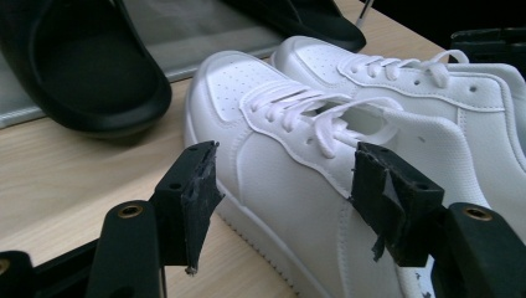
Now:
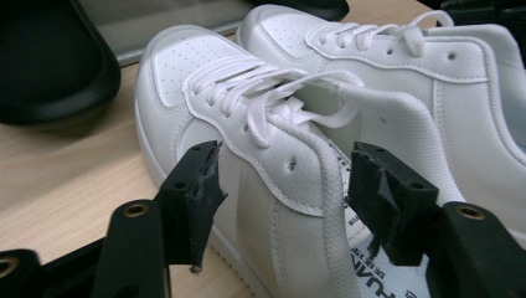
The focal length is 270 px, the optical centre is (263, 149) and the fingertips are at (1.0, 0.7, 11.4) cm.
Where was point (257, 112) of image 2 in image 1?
[325, 128]
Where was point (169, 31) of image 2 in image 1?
[218, 56]
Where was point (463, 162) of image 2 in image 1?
[483, 179]
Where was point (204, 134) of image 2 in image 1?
[263, 146]
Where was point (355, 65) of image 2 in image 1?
[385, 92]
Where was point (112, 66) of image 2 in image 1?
[164, 83]
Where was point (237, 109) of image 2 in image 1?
[298, 126]
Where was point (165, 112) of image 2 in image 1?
[223, 126]
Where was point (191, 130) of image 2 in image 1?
[250, 143]
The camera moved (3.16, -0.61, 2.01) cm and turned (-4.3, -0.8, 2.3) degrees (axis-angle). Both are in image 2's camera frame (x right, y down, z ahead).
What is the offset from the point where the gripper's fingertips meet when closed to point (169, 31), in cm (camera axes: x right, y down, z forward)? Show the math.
Same point in image 1: (218, 56)
Lens distortion: small
With the camera's turn undone = (218, 56) rotated by (4.3, 0.8, -2.3) degrees = (216, 35)
Parallax in x = 216 − 169 = 47 px
Pixels from centre = 216 − 263 = -47 px
Depth = (focal length × move right − pixels from centre × move ahead) ÷ parallax = (270 × 3.16 − (-47) × 2.01) ÷ 47 = (853.2 − (-94.47)) ÷ 47 = 947.67 ÷ 47 = 20.2 cm
Right of the camera = (x − centre x) × depth ÷ focal length = (169 − 263) × 20.2 ÷ 270 = -7.0 cm
Down from the camera = (y − centre y) × depth ÷ focal length = (31 − 149) × 20.2 ÷ 270 = -8.8 cm
From the fingertips = (right, down, depth) − fingertips = (-7.0, -8.8, 20.2) − (1.0, 0.7, 11.4) = (-8.0, -9.5, 8.8) cm
Is that point where the fingertips would close? no
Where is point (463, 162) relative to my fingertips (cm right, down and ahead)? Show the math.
Same point in image 1: (483, 179)
Lens distortion: small
With the camera's turn undone = (483, 179) rotated by (4.3, 0.8, -2.3) degrees = (489, 150)
Parallax in x = 489 − 463 = 26 px
Pixels from centre = 489 − 263 = 226 px
Depth = (focal length × move right − pixels from centre × move ahead) ÷ parallax = (270 × 3.16 − 226 × 2.01) ÷ 26 = (853.2 − 454.26) ÷ 26 = 398.94 ÷ 26 = 15.3 cm
Right of the camera ≈ 11.5 cm
Down from the camera ≈ 0.7 cm
From the fingertips = (right, down, depth) − fingertips = (11.5, 0.7, 15.3) − (1.0, 0.7, 11.4) = (10.5, 0.0, 3.9) cm
Is that point where the fingertips would close? no
